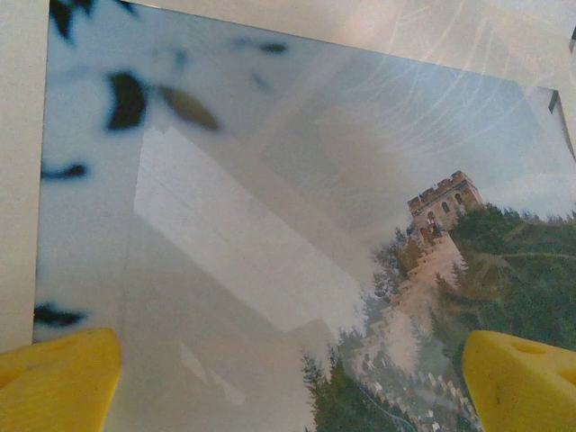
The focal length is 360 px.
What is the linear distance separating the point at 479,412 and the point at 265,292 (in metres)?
0.067

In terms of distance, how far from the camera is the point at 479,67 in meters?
0.188

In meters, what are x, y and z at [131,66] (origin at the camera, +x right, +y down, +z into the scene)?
(-0.051, -0.050, 0.116)

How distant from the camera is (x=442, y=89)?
6.80 inches

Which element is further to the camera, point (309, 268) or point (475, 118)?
point (475, 118)

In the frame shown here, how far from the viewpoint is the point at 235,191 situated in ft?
0.396

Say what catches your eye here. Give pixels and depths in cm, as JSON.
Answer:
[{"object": "stone tower", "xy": [441, 202], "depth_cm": 15.5}]

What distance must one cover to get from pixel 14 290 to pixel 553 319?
0.212 metres

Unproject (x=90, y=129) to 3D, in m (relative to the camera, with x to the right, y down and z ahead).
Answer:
(-0.059, -0.027, 0.107)

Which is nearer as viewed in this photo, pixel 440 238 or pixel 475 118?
pixel 440 238

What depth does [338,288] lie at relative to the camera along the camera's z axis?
127mm

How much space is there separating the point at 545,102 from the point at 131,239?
0.234 m

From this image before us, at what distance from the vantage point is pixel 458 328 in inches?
5.64

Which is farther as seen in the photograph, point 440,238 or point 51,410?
point 440,238

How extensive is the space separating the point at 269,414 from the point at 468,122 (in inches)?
6.20

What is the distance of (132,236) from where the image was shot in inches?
4.15

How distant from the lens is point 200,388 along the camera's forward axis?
0.103 meters

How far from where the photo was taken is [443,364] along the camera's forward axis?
5.40 inches
